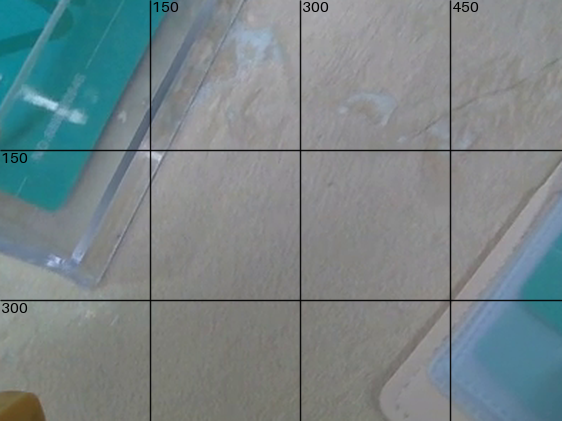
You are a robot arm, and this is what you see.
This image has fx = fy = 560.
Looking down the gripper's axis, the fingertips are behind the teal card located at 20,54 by 81mm.
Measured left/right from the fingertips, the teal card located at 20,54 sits 80mm to the left.
